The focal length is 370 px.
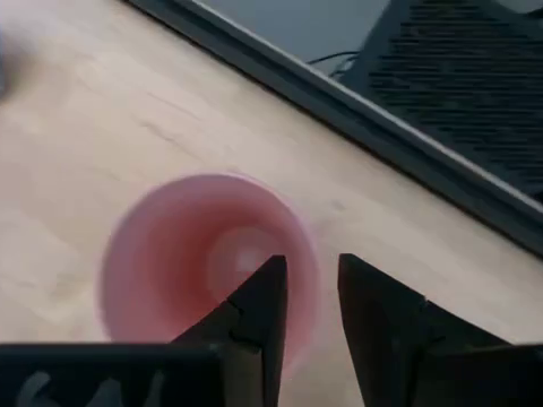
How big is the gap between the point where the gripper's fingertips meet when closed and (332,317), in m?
0.14

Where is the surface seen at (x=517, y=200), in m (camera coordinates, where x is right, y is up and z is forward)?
(0.152, 0.002, 0.223)

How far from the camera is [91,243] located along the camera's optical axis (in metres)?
0.24

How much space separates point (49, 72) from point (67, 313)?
0.548ft

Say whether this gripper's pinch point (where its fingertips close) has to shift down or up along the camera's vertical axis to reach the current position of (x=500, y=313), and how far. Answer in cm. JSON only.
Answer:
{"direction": "down", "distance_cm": 5.1}

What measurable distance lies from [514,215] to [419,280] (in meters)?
0.07

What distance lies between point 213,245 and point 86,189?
3.77 inches

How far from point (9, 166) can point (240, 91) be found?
167 mm

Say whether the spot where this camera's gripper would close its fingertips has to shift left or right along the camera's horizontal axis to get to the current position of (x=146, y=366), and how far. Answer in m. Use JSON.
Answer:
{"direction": "left", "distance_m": 0.024}

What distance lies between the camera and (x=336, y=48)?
256 mm

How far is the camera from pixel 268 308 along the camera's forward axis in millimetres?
70

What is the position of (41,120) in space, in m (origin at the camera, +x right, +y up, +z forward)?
(-0.160, 0.058, 0.254)

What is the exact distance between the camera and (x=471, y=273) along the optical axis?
0.23m

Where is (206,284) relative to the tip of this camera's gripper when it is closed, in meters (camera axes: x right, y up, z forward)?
(-0.053, -0.032, 0.123)

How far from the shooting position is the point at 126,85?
255 millimetres

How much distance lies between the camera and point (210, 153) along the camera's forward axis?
0.25 metres

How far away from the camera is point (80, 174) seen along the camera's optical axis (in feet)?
0.81

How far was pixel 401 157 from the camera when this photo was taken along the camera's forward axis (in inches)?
9.03

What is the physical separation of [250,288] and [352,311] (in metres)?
0.03

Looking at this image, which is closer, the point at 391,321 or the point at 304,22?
the point at 391,321

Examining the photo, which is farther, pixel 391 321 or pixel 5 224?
pixel 5 224

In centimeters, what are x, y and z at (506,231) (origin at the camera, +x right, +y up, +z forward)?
(14.6, -1.7, 22.3)

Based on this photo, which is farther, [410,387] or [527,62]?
[527,62]

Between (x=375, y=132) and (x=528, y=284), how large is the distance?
138mm

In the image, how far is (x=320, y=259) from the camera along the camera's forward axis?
23.5 centimetres
